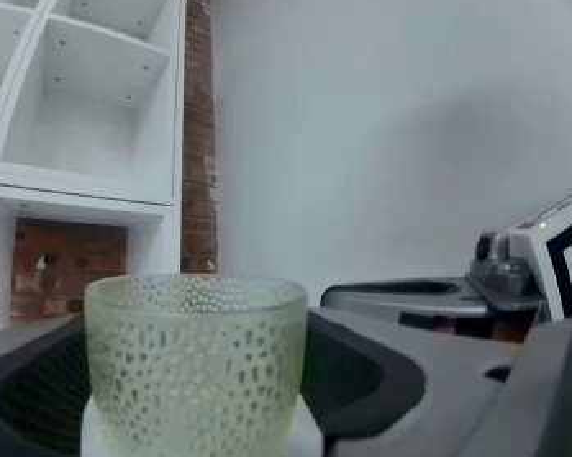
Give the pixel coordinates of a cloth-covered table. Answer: There isn't a cloth-covered table in this view.
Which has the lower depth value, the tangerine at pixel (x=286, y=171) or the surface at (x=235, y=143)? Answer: I can't find the tangerine in this picture.
